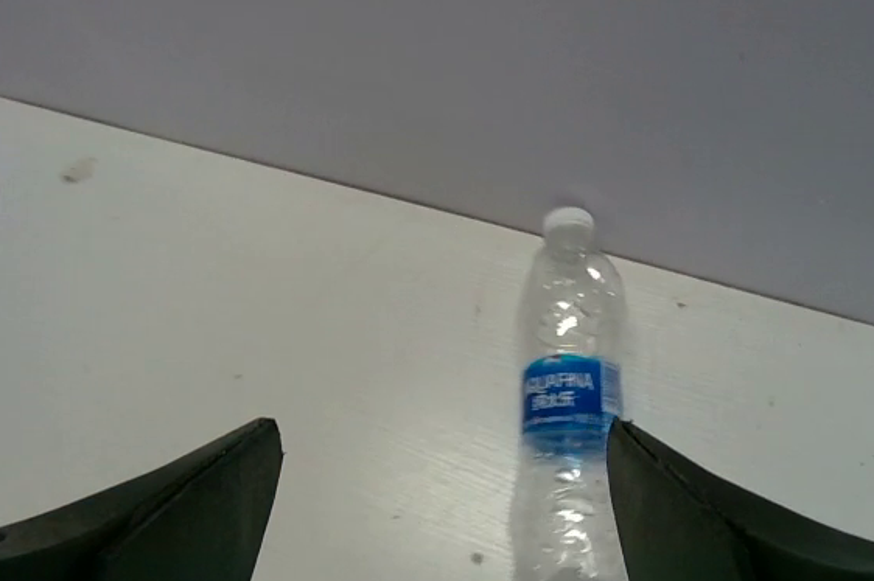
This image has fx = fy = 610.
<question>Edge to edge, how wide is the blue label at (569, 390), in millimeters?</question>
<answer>53 millimeters</answer>
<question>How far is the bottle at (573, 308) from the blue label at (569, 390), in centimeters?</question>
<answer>5.3 centimeters</answer>
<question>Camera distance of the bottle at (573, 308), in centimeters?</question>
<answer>34.9 centimeters</answer>
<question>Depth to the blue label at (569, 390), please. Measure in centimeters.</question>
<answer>32.4 centimeters</answer>
